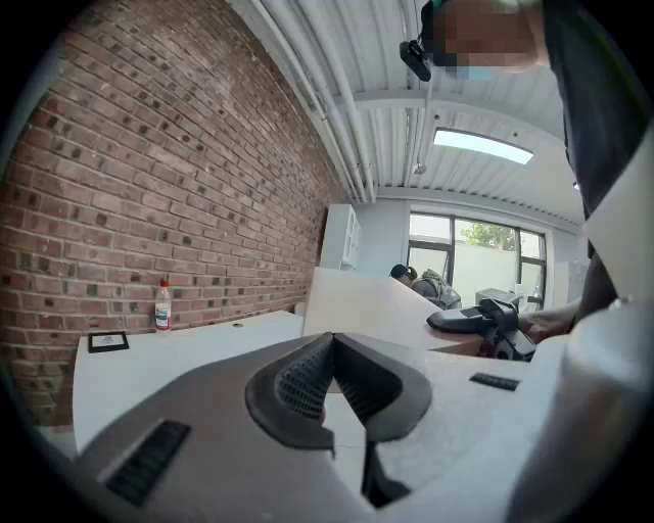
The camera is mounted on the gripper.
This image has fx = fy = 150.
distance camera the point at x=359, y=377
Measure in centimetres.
7.7 cm or so.

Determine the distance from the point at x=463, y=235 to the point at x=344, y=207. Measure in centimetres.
Straight line: 273.4 cm.

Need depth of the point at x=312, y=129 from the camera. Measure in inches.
Around 49.9 in.

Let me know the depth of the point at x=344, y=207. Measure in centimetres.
About 170.9 cm from the camera.

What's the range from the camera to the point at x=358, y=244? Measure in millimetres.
Somewhere near 2487 mm.

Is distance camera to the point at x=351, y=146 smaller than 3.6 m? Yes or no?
Yes

